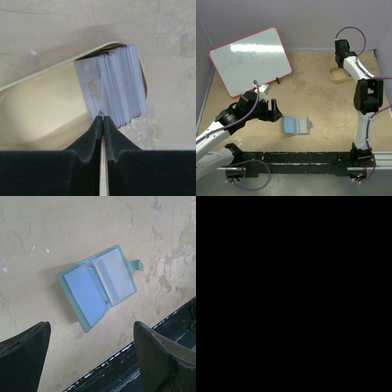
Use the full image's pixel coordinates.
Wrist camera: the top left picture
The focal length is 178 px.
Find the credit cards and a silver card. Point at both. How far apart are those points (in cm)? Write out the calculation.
Credit cards: pixel (124, 86), depth ≈ 20.1 cm
Silver card: pixel (88, 81), depth ≈ 21.1 cm
Offset across the image ≈ 4.1 cm
Depth offset = 21.1 − 20.1 = 1.0 cm
Distance = √(offset across the image² + depth offset²) = √(4.1² + 1.0²) = 4.2 cm
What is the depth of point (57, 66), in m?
0.222
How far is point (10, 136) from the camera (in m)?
0.212
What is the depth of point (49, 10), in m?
0.208
